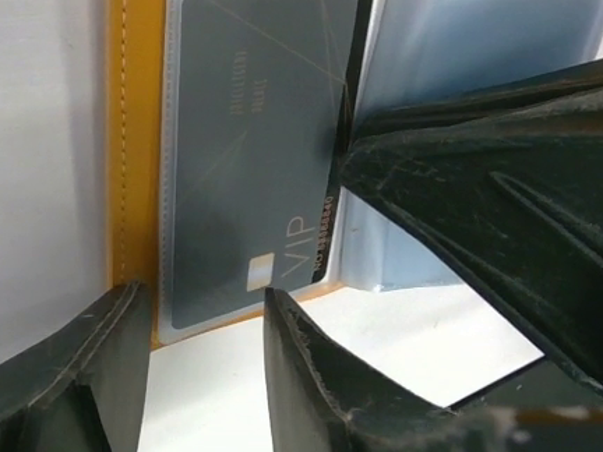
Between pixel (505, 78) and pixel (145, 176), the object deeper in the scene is pixel (505, 78).
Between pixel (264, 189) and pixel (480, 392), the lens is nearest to pixel (264, 189).
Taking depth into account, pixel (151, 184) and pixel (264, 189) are 3.1 cm apart.
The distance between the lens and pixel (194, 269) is 15.5 cm.
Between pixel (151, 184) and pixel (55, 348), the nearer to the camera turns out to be pixel (55, 348).
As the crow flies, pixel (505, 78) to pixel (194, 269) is 10.5 cm.
